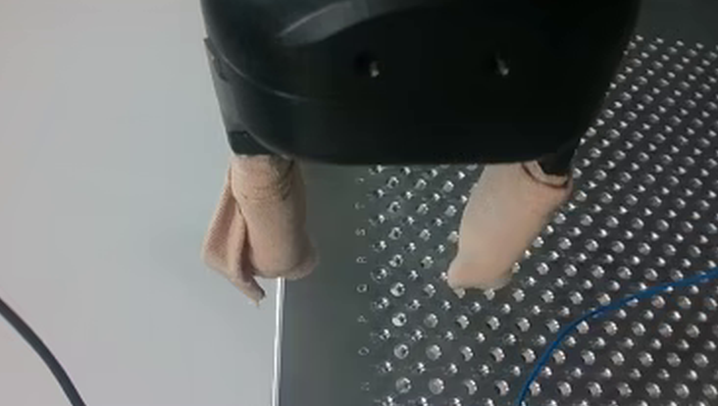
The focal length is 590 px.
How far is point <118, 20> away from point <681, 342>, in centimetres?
Estimated: 47.2 centimetres.
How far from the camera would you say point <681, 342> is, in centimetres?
Depth: 39.8 centimetres.
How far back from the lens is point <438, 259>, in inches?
It's about 15.6 inches away.
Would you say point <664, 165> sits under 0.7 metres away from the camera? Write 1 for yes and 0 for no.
1
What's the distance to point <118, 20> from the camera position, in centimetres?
Looks like 47.0 centimetres.
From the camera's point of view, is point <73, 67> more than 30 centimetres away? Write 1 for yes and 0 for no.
1
